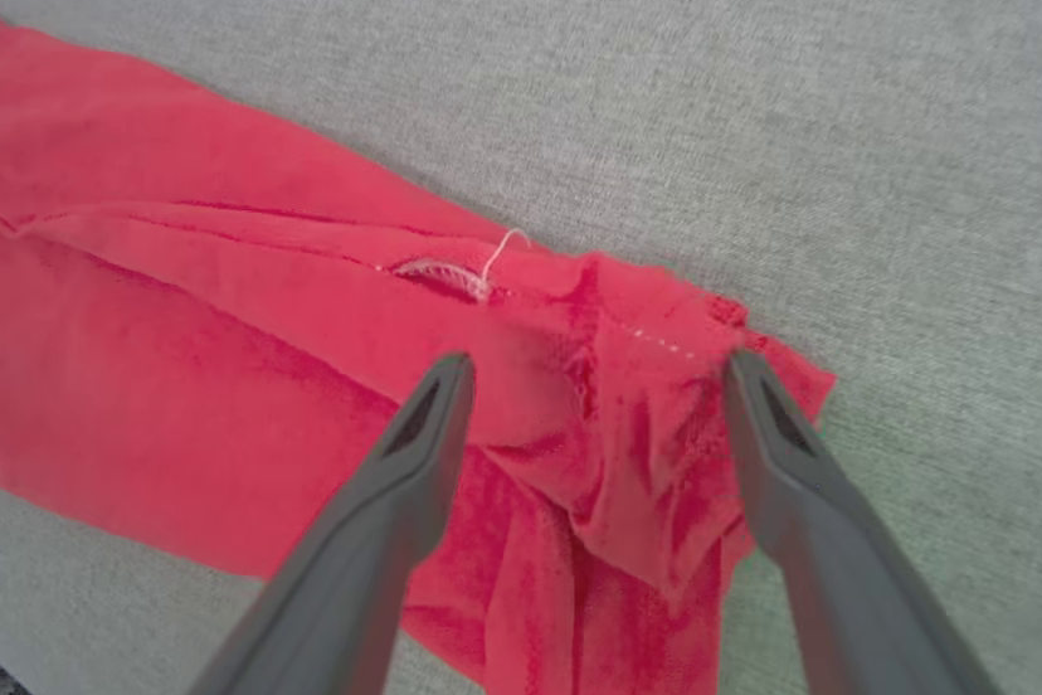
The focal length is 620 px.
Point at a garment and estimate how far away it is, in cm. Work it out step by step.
Location: (122, 290)
Edge pixels: (171, 551), (337, 147)
Apparent size = sqrt((337 - 171)**2 + (551 - 147)**2) = 437 px
True size ~ 11.8 cm
Depth = focal length * true size / apparent size = 620 * 11.8 / 437 = 16.7 cm
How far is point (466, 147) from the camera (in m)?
0.183
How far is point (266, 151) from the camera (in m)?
0.177
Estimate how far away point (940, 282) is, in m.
0.144
